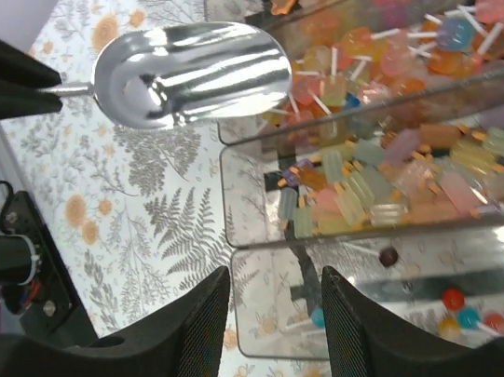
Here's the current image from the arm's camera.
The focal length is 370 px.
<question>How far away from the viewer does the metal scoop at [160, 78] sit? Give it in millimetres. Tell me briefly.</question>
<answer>Around 208 millimeters.</answer>
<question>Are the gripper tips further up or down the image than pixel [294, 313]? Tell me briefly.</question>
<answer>The gripper tips are further up in the image.</answer>
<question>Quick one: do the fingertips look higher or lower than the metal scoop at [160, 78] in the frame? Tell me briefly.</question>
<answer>In the frame, the fingertips appear lower than the metal scoop at [160, 78].</answer>
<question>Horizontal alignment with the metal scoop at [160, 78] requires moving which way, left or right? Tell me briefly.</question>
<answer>From what I can see, left.</answer>
